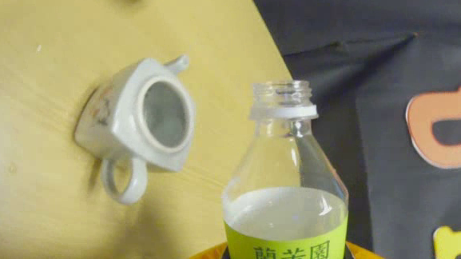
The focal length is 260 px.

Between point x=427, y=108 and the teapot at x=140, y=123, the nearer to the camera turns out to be the teapot at x=140, y=123.
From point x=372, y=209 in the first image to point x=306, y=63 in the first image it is 55 cm.
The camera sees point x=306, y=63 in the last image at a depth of 81 cm.
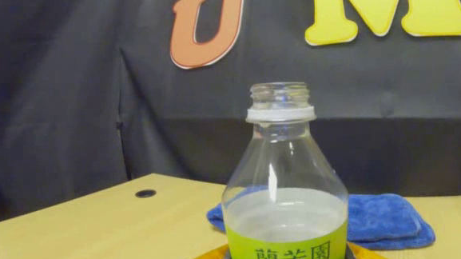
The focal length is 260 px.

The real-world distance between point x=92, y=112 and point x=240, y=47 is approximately 56 cm.
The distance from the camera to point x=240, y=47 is 65 cm.
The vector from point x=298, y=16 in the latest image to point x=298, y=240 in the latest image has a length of 60 cm.
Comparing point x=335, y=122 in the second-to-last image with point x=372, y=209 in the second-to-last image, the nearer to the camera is point x=372, y=209 in the second-to-last image.
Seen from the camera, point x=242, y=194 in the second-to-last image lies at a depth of 11 cm.
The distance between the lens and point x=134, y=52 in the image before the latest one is 20 cm.
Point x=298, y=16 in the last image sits 56 cm from the camera.
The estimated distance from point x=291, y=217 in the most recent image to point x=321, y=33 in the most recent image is 54 cm.
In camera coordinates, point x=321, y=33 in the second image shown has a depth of 53 cm.
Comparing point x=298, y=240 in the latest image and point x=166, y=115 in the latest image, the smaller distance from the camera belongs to point x=298, y=240 in the latest image.
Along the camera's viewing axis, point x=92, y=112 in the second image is 83 cm out.
